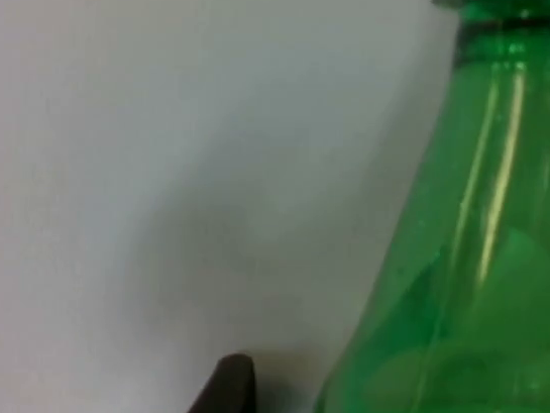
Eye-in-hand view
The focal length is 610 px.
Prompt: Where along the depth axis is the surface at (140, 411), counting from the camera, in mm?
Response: It's 123 mm away.

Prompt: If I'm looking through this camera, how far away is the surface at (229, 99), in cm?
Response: It's 11.3 cm away.

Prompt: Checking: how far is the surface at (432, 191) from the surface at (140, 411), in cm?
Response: Close to 7.2 cm.

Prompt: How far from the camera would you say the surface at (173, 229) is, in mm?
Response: Around 117 mm.

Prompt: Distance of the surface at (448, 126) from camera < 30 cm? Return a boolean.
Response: true

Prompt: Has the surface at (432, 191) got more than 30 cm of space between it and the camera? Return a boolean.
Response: false

